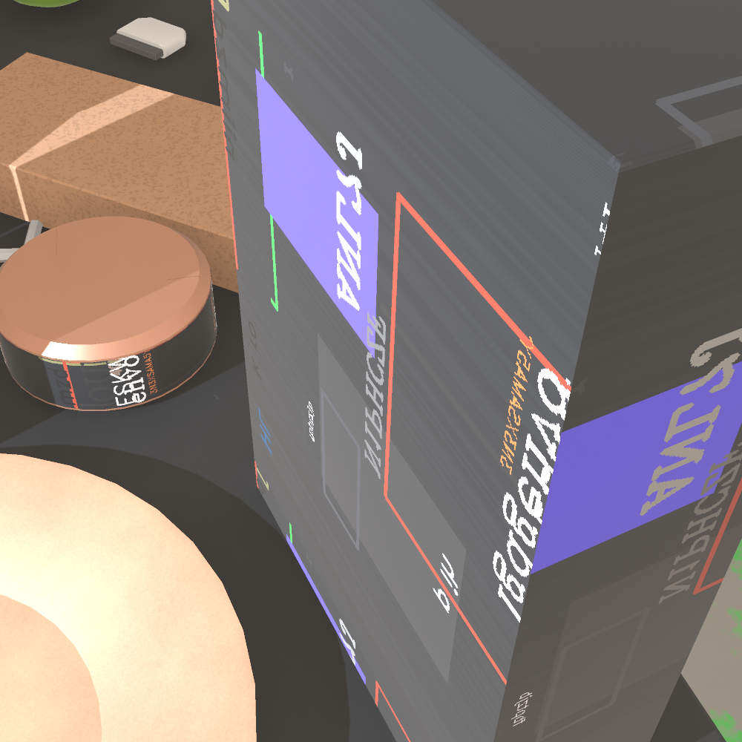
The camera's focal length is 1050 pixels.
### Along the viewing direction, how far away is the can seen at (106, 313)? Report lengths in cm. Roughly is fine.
39 cm

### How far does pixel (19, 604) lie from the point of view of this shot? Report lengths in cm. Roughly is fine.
34 cm

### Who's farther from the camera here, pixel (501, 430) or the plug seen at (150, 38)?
The plug seen at (150, 38)

